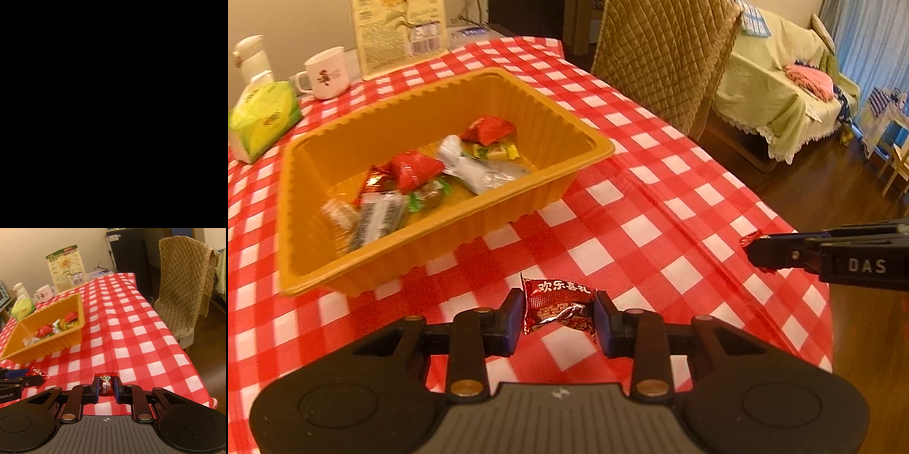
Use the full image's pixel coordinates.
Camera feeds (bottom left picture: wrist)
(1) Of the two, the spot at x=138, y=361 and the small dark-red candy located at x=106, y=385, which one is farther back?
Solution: Probably the spot at x=138, y=361.
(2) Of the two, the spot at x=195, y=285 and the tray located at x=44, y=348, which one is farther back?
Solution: Probably the spot at x=195, y=285.
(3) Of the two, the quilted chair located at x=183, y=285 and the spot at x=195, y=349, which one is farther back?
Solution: Probably the spot at x=195, y=349.
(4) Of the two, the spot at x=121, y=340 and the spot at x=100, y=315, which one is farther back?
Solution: Probably the spot at x=100, y=315.
